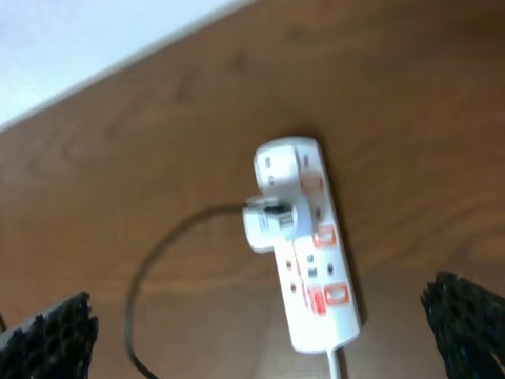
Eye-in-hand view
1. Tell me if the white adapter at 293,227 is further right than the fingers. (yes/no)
Yes
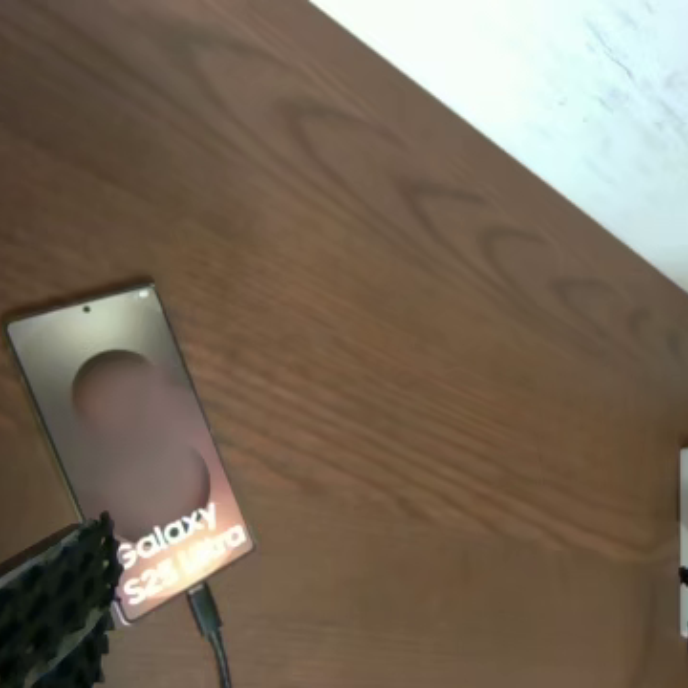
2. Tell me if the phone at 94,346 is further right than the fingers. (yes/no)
No
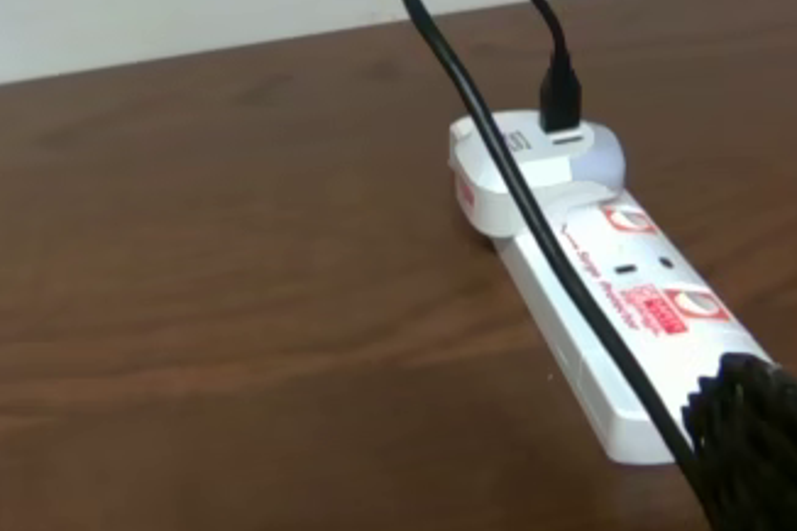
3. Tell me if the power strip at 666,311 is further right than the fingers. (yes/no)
Yes
